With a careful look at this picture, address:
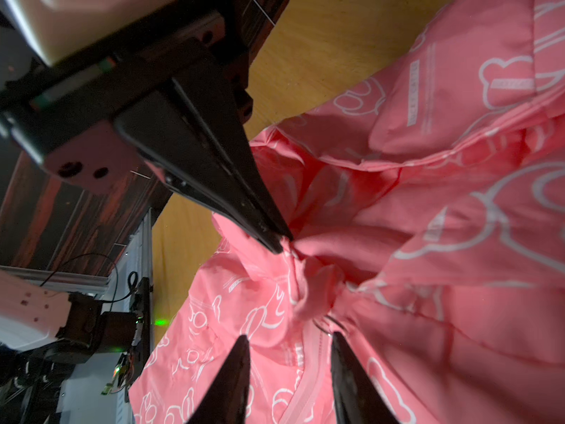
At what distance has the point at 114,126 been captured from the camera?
8.3cm

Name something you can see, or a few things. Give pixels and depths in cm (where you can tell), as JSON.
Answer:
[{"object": "zipper", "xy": [307, 385], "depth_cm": 17.0}, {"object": "metal pull ring", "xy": [322, 325]}]

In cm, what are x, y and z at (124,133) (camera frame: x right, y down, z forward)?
(-5.5, -2.6, 8.3)

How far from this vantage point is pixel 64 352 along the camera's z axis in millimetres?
356

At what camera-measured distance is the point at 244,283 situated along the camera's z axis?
0.216 m

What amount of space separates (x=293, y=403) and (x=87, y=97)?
0.696 ft

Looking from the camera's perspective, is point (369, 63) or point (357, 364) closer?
point (357, 364)

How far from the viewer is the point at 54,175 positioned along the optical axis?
84 millimetres

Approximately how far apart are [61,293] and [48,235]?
0.379m

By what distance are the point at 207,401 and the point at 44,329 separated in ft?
1.370

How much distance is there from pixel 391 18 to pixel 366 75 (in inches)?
2.52

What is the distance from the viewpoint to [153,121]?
0.280ft

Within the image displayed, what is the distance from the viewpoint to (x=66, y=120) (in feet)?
0.256

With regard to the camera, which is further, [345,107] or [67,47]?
[345,107]

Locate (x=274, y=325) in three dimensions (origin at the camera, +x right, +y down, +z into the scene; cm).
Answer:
(-0.6, 7.8, 17.5)

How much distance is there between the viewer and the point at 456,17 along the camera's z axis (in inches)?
5.24

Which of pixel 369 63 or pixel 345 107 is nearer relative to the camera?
pixel 345 107

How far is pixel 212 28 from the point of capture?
9.3 centimetres
